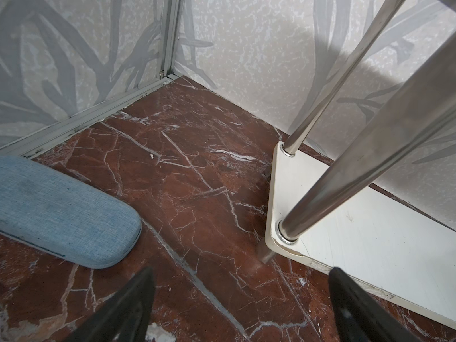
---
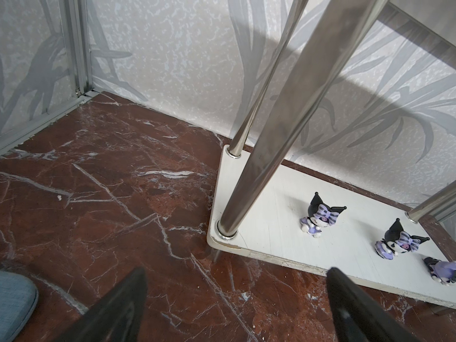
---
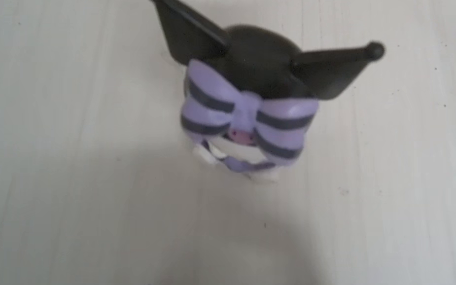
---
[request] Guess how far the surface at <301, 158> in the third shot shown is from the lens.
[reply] I'd say 4.7 in.
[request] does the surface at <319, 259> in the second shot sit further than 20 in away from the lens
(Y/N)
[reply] N.
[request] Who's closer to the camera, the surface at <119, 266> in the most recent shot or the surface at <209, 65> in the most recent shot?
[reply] The surface at <209, 65> in the most recent shot is nearer.
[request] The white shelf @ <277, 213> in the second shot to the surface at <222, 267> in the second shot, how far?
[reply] Around 4.3 in.
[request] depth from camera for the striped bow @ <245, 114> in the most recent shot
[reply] 2.9 in or so.
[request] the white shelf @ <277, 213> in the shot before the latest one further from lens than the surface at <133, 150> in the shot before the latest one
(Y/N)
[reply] N.
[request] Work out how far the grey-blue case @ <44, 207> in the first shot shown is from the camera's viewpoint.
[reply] The grey-blue case @ <44, 207> in the first shot shown sits about 7.3 in away.
